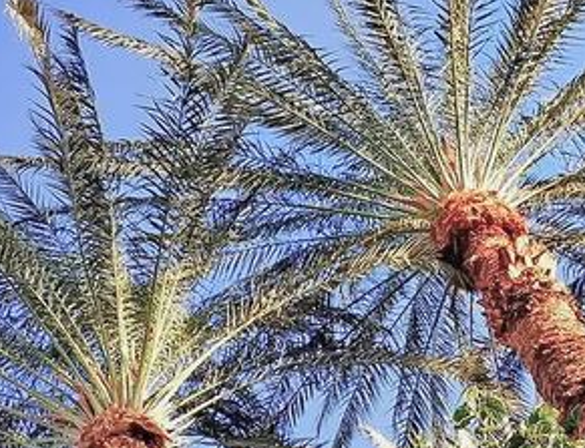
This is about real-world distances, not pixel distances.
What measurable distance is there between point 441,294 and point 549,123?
207 cm

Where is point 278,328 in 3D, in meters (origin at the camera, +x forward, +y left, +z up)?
(11.16, 0.12, -0.87)

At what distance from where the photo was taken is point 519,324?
27.9 feet

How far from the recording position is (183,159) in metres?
10.2

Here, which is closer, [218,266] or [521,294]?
[521,294]

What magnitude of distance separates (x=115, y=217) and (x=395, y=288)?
297 cm

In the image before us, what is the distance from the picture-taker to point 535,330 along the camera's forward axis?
327 inches

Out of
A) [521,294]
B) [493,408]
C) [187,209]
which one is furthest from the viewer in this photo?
[187,209]

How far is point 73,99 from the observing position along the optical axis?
10.7 meters

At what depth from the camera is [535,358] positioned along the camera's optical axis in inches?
320

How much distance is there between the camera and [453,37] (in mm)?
10918

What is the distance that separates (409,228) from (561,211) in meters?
1.56

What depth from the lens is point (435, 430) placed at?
11541mm

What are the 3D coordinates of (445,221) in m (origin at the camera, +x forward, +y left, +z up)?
(9.71, -1.11, 0.02)

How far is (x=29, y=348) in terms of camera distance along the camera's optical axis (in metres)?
10.3

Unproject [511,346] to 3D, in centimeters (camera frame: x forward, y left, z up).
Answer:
(861, -142, -79)

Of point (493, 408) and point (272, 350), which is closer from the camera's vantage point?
point (493, 408)

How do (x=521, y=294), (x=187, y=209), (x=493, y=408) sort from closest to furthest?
(x=493, y=408), (x=521, y=294), (x=187, y=209)

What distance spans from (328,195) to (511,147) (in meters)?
1.55

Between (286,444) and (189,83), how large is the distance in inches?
125

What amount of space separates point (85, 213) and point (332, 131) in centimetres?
208

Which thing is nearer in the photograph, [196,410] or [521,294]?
[521,294]

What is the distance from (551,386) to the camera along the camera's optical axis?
25.6ft
